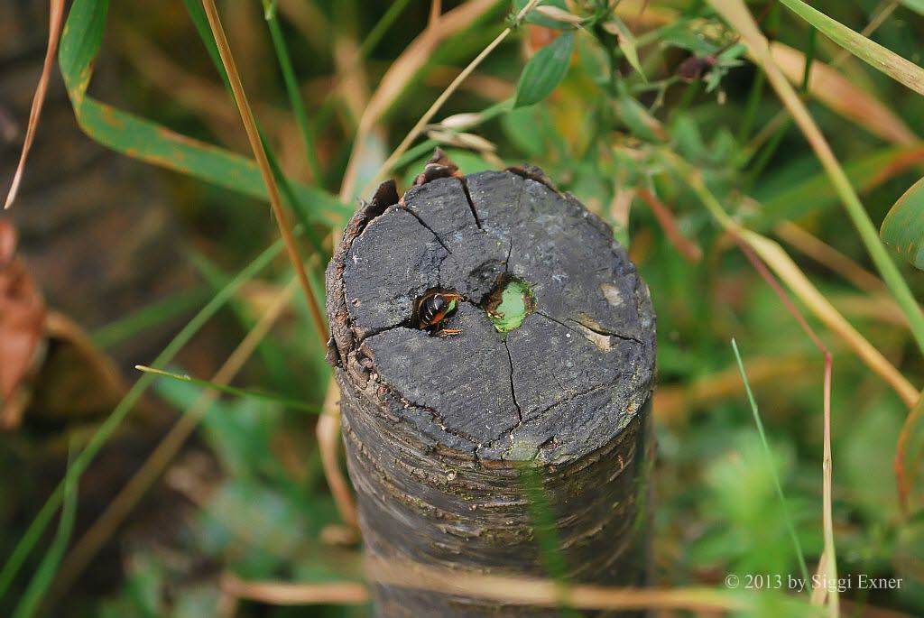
Could you estimate how far the green grass blade at <772, 468> is from the camera? Answer: 0.250 m
the dry brown grass blade at <485, 589> how wide Answer: 0.005 m
How broad is the green leaf piece at <545, 70>? Answer: 0.009 m
Give me a length estimate for the green leaf piece at <545, 70>. Answer: 0.021 m
Quick check: how far is the dry brown grass blade at <485, 589> from the green leaf piece at <545, 70>? Answer: 0.117 m
How far away does the dry brown grass blade at <485, 589> sit from the point where this was shot? Answer: 0.264 m
